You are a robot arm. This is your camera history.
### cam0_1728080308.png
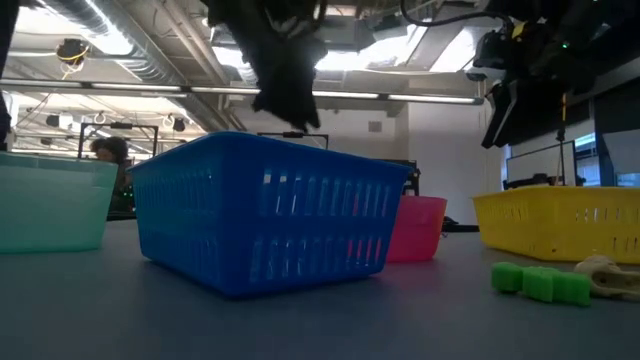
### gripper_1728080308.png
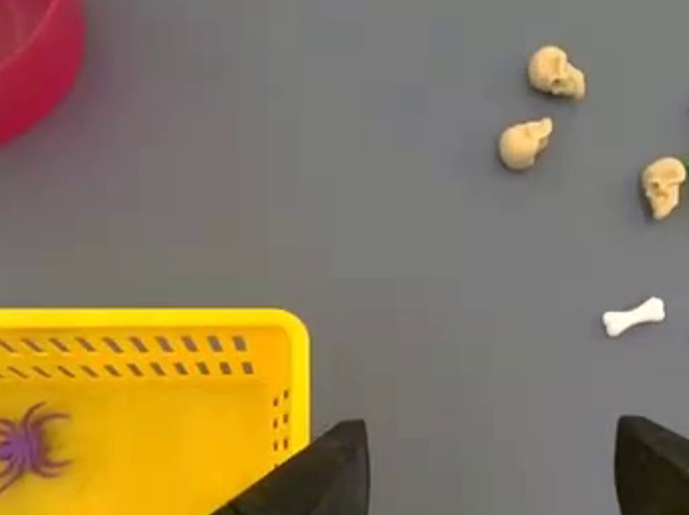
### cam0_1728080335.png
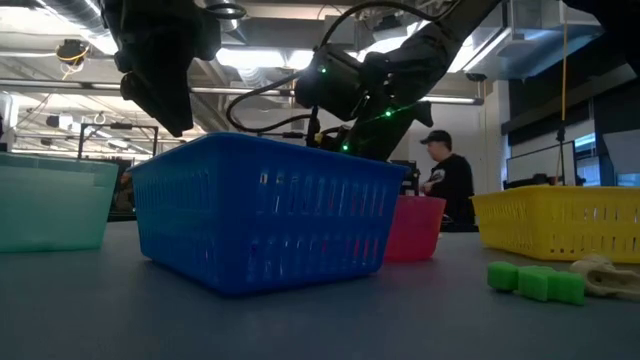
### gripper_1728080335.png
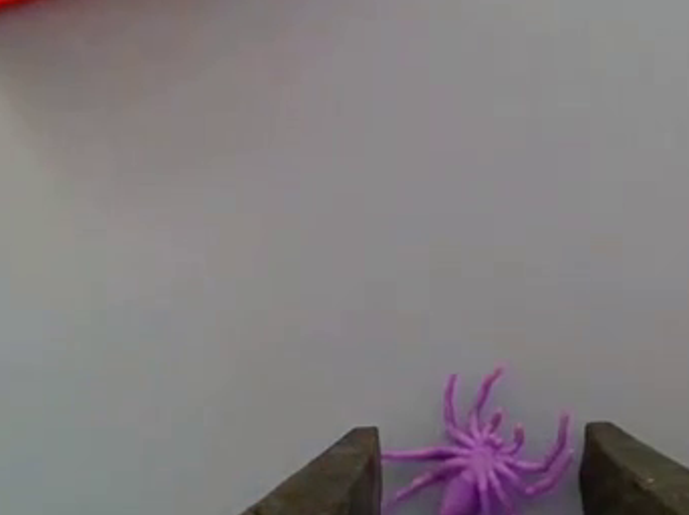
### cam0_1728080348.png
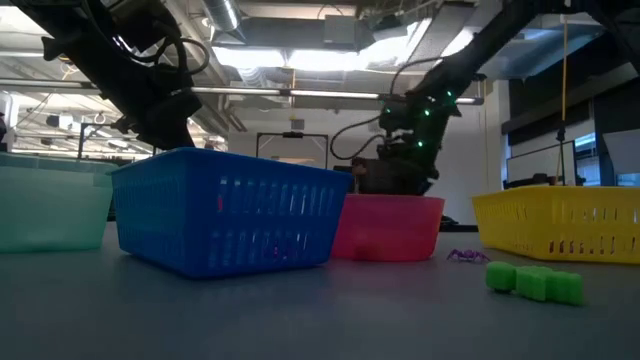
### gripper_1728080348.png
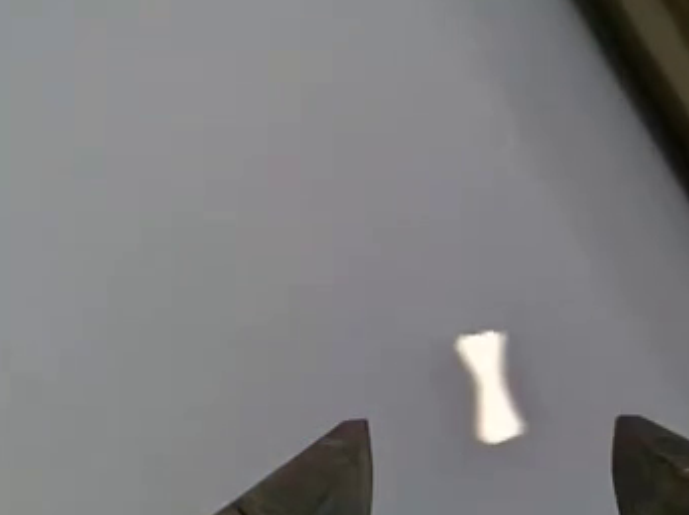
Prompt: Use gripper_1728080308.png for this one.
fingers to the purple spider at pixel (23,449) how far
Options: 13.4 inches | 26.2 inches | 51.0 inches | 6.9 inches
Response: 6.9 inches

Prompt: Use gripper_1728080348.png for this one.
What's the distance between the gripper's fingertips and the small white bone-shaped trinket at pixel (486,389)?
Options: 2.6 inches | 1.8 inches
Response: 1.8 inches

